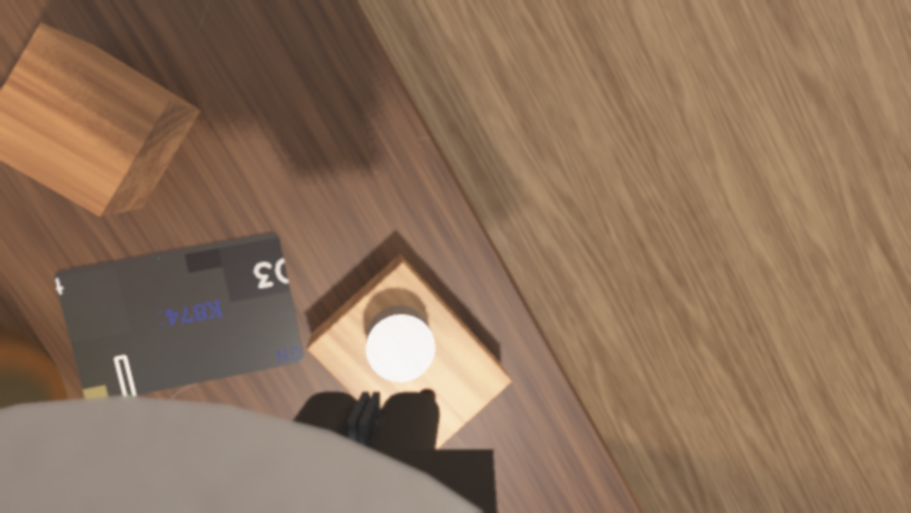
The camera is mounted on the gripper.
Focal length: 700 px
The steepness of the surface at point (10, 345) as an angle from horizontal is 86°.
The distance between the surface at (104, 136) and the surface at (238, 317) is 0.087 m.
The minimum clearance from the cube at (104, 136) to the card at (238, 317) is 0.018 m.
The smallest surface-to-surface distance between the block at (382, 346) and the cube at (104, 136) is 0.081 m.
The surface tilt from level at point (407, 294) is 0°.
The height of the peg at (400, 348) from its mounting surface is 0.017 m.
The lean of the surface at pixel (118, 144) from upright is 90°.
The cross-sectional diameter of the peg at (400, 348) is 0.024 m.
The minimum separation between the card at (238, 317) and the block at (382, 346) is 0.004 m.
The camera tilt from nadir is 10°.
